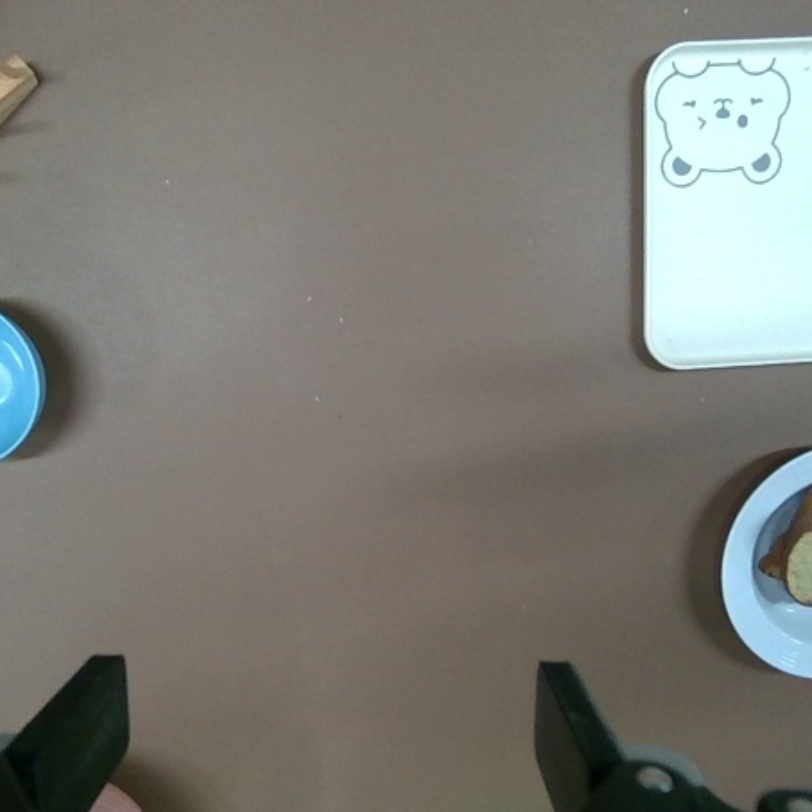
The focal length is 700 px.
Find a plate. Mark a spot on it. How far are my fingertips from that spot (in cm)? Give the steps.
Where the fingertips would meet: at (333, 701), depth: about 16.4 cm
Plate: at (794, 178), depth: about 59.1 cm
Ahead = object depth - fingertip depth = 59.1 - 16.4 = 42.7 cm
Right of the fingertips: about 36.9 cm
Down from the fingertips: about -28.6 cm
Straight-line distance = sqrt(ahead^2 + right^2 + down^2) = sqrt(42.7^2 + 36.9^2 + (-28.6)^2) = 63.3 cm
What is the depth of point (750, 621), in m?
0.626
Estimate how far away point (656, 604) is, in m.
0.648
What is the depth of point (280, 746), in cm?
65.1
